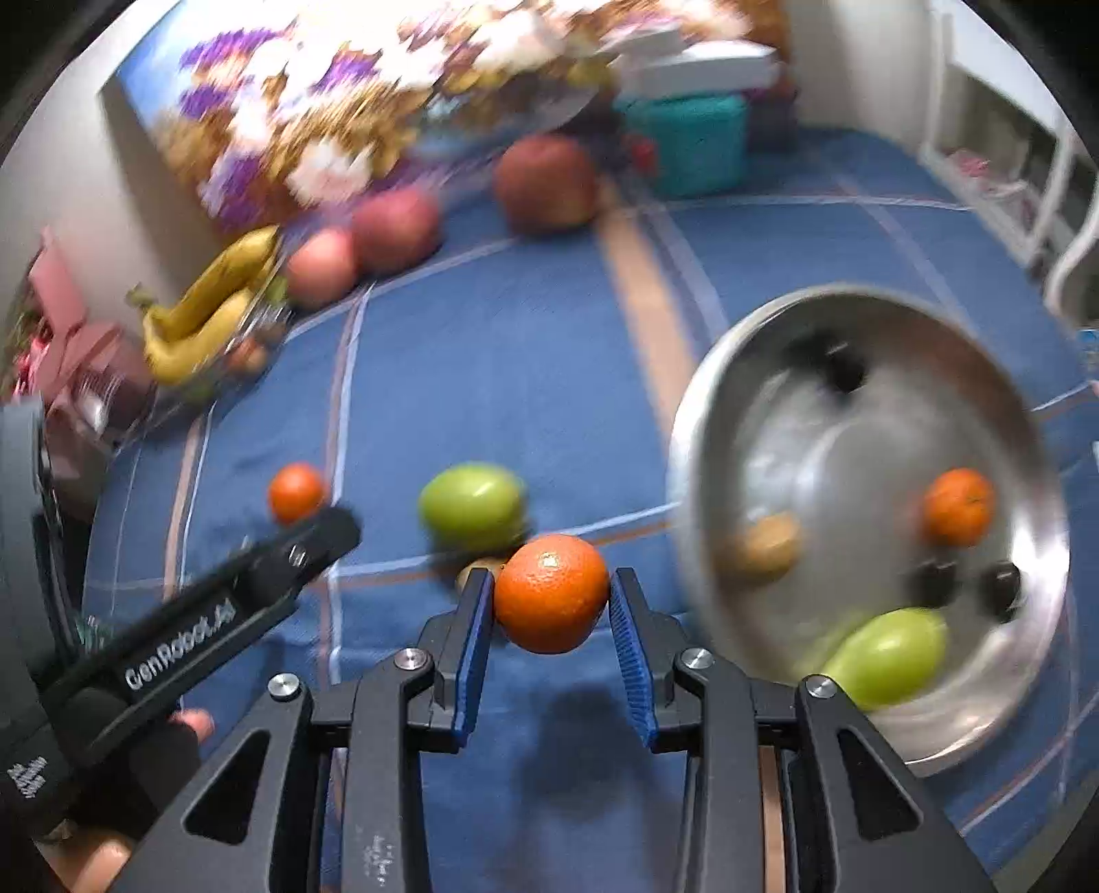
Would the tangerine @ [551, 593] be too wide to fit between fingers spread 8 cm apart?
nope
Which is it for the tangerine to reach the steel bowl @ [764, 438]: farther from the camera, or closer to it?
farther
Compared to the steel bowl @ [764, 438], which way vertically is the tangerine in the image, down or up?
down
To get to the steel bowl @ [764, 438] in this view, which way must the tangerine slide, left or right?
right
